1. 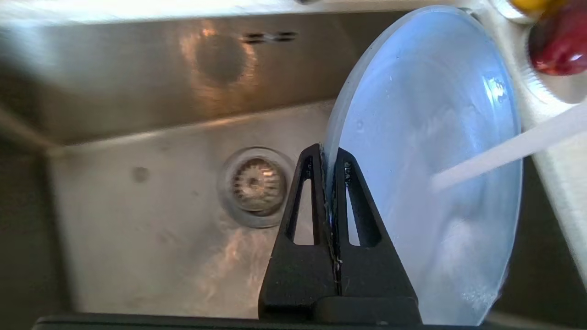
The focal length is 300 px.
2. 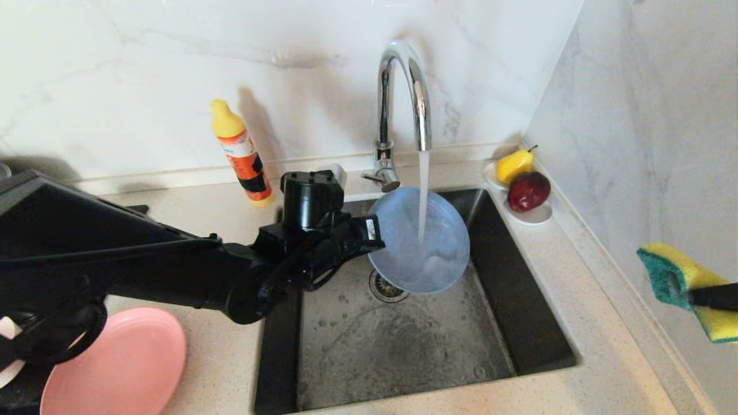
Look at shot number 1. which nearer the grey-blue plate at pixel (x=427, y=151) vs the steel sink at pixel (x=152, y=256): The grey-blue plate.
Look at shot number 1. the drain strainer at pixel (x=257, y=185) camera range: 16.7 inches.
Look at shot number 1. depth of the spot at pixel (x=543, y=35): 12.0 inches.
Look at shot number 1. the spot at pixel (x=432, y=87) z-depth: 7.4 inches.
